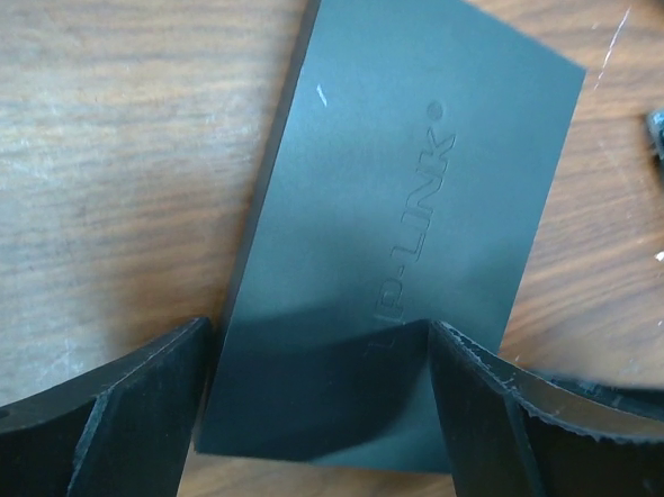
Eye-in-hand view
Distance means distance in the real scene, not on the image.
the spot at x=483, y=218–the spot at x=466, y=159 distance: 2cm
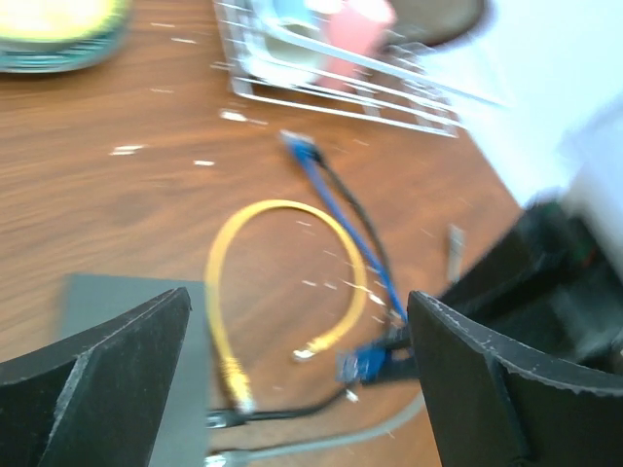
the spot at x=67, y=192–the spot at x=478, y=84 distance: 70cm
